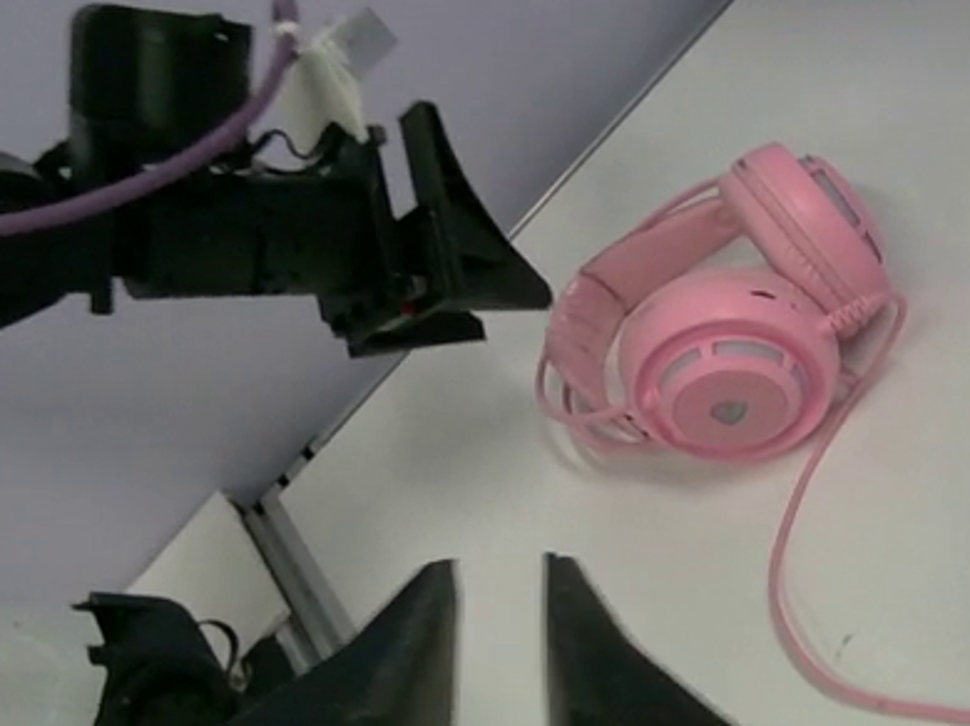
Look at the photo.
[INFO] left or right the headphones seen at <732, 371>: Right.
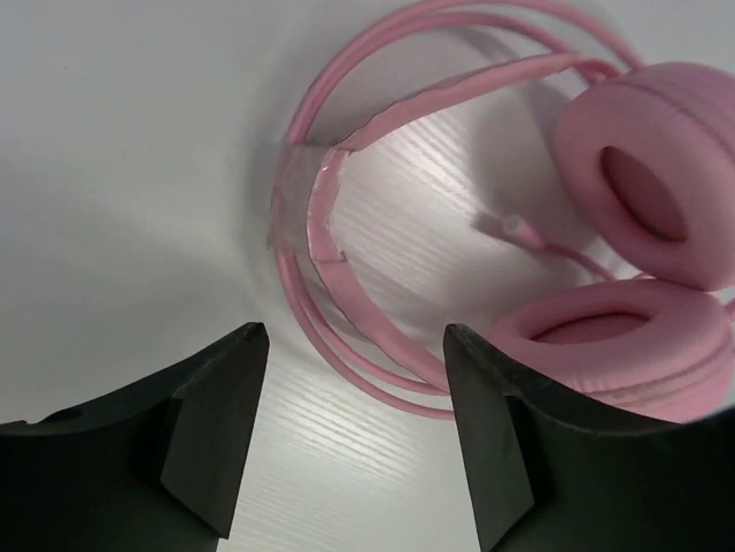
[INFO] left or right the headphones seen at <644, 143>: Right.
